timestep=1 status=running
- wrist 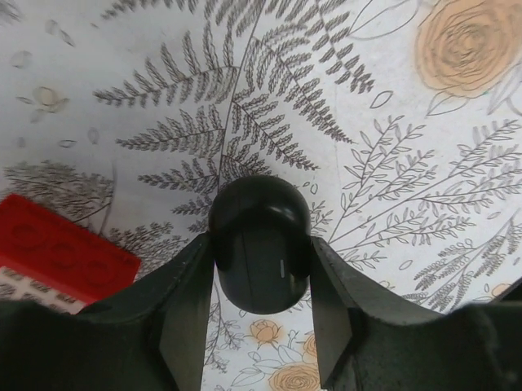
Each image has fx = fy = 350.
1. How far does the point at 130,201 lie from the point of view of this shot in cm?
15.9 cm
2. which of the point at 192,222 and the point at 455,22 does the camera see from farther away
The point at 192,222
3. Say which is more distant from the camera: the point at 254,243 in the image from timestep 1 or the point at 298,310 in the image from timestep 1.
The point at 298,310 in the image from timestep 1
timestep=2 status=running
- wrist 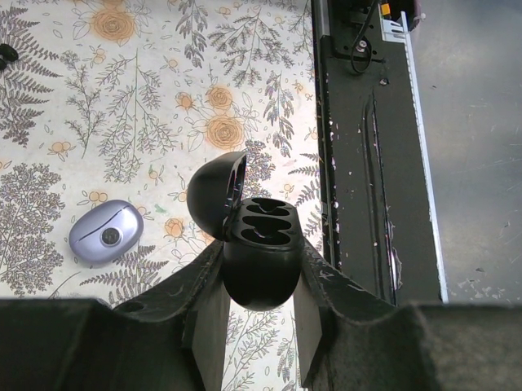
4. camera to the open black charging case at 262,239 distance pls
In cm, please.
10.1 cm
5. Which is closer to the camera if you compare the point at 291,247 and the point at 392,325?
The point at 392,325
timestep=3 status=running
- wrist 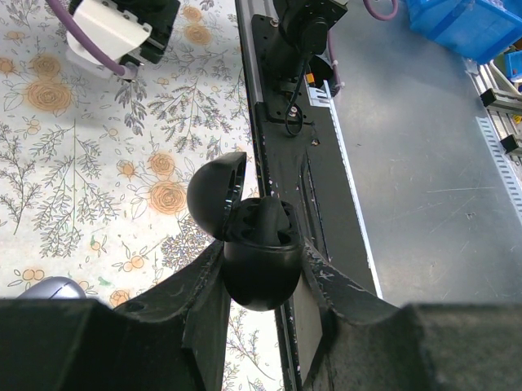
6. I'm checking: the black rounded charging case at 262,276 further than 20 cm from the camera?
No
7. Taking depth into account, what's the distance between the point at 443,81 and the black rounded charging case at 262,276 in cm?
73.2 cm
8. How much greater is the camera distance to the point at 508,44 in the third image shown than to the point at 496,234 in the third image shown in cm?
16.3 cm
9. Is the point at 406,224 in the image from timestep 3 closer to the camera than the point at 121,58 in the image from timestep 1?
No
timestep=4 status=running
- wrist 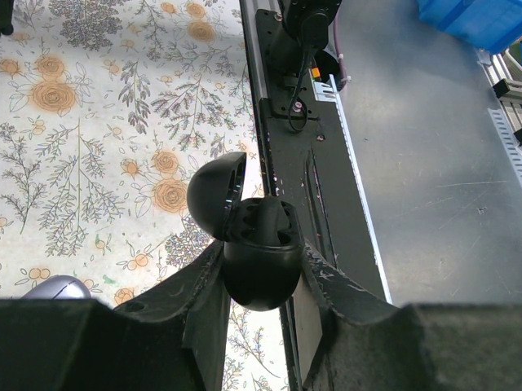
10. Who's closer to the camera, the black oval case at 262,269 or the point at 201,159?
The black oval case at 262,269
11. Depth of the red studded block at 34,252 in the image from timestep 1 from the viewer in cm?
14.1 cm
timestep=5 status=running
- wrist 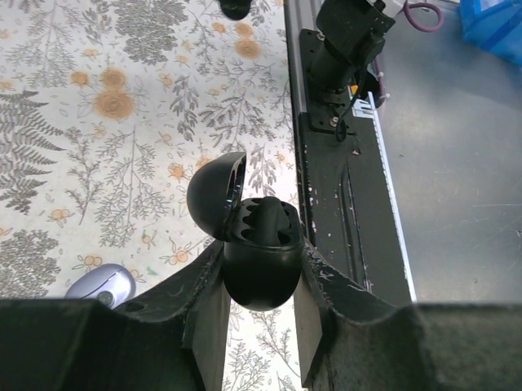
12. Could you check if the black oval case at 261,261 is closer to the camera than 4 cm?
No
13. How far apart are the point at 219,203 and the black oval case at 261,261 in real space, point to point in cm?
2.0 cm
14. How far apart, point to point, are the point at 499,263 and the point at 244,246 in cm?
52.3 cm
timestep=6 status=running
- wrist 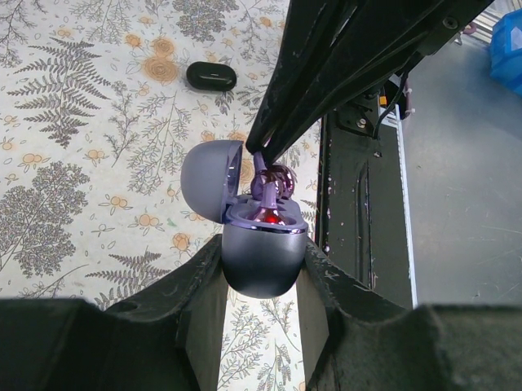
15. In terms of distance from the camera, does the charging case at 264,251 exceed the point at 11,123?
No
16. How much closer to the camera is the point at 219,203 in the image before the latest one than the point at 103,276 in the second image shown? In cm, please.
21.9 cm
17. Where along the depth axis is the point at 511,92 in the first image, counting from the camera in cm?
13.4 cm
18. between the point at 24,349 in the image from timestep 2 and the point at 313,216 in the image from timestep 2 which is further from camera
The point at 313,216 in the image from timestep 2
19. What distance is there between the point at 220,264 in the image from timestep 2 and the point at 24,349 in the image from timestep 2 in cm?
7.6 cm
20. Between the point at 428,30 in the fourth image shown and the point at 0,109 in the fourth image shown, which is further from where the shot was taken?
The point at 428,30 in the fourth image shown
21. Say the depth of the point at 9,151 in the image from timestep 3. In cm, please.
34.7 cm
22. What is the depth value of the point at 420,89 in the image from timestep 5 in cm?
59.8 cm
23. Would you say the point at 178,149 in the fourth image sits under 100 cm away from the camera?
Yes
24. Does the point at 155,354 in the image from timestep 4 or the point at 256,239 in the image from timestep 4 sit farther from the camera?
The point at 256,239 in the image from timestep 4
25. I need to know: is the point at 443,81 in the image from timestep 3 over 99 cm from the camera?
No
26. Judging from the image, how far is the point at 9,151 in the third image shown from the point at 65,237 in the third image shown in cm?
10.6 cm
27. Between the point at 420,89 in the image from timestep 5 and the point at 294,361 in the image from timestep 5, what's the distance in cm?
48.9 cm
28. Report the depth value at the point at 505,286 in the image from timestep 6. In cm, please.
49.5 cm
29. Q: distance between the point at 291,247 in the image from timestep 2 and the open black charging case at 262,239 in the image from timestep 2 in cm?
0.9 cm
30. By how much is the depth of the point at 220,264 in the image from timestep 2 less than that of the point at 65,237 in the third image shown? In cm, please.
22.5 cm
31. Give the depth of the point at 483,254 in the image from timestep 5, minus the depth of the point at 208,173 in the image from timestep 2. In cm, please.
37.8 cm
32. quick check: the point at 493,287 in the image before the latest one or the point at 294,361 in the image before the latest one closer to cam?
The point at 294,361 in the image before the latest one
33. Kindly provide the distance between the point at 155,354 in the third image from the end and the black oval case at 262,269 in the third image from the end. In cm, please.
4.6 cm
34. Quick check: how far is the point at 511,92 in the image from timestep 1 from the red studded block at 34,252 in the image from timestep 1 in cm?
19.9 cm
